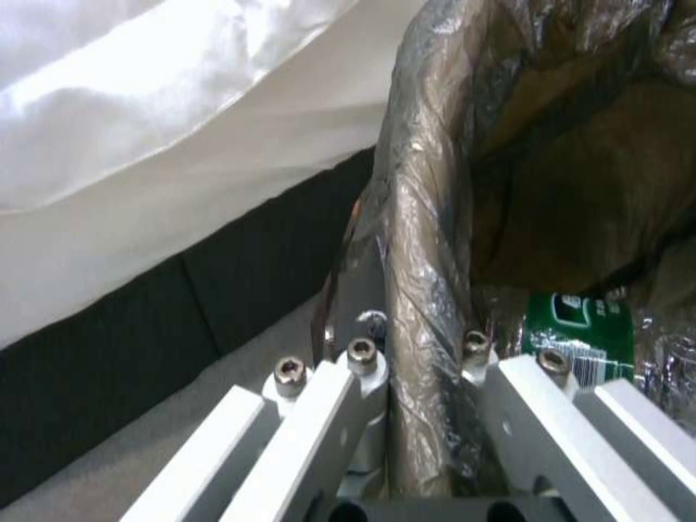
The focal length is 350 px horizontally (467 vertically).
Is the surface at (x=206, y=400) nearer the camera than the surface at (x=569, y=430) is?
No

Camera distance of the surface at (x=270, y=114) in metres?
The estimated depth of the surface at (x=270, y=114) from the camera is 0.236 meters.

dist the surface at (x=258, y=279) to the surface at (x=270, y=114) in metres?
The distance of the surface at (x=258, y=279) from the surface at (x=270, y=114) is about 0.186 meters.

